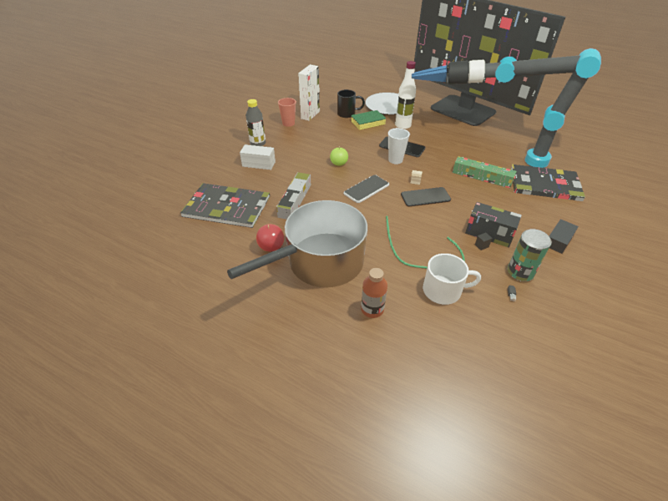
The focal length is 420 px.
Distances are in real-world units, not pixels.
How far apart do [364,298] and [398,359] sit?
14.9 centimetres

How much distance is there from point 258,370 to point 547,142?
44.55 inches

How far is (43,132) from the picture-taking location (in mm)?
1550

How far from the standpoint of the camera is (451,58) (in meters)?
1.593

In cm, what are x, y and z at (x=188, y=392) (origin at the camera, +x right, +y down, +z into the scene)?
(-29.0, 28.3, 83.0)

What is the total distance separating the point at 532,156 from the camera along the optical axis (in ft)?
4.525

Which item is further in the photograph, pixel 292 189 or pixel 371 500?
pixel 292 189

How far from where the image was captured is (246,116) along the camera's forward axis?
4.636 feet

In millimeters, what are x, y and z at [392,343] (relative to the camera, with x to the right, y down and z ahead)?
(128, 203, 911)

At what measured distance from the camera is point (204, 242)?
1.135m

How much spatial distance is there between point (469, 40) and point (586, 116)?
572 millimetres

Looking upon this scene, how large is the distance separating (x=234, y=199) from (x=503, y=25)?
3.506 ft

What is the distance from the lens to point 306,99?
155.9 cm

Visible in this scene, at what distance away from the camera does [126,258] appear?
1.092 m

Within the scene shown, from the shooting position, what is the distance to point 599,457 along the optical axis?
2.447 ft

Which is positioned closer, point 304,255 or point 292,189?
point 304,255

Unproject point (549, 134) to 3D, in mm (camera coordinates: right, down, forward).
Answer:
(678, -367, 1317)

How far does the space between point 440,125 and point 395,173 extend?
0.377m

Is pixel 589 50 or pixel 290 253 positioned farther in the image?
pixel 589 50

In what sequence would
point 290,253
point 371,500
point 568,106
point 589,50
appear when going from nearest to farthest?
point 371,500 → point 290,253 → point 589,50 → point 568,106

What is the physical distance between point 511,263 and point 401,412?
1.571ft

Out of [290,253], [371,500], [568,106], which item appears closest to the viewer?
[371,500]

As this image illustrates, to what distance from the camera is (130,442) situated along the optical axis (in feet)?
2.502
